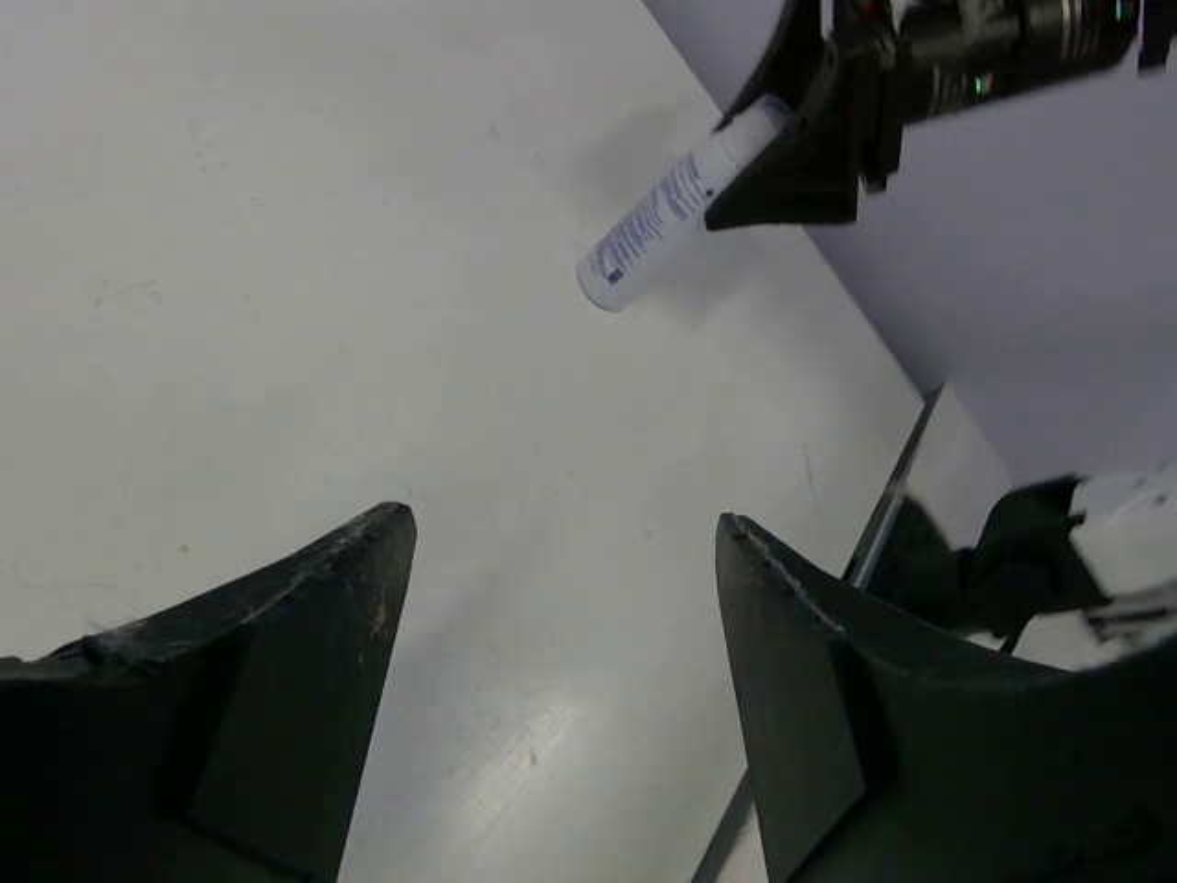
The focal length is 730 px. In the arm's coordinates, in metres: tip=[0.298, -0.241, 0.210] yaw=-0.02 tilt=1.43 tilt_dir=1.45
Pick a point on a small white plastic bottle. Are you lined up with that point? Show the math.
Small white plastic bottle: pixel (644, 243)
Going straight down, the gripper lands at: (292, 684)
Offset right in the picture ~ 0.137 m
Offset up in the picture ~ 0.269 m
Picture right, in the arm's axes = (cos(yaw), sin(yaw)) = (cos(-0.02), sin(-0.02)) = (1.000, -0.020)
Picture up, in the arm's axes = (-sin(yaw), cos(yaw)) = (0.020, 1.000)
Move = offset right * picture right + offset up * picture up = 0.137 * (1.000, -0.020) + 0.269 * (0.020, 1.000) = (0.142, 0.266) m
Goal = tip + move = (0.298, -0.241) + (0.142, 0.266) = (0.440, 0.025) m
Length of the move = sqrt(0.142**2 + 0.266**2) = 0.302 m
Lined up (within 0.02 m)? 0.302 >= 0.02, so no
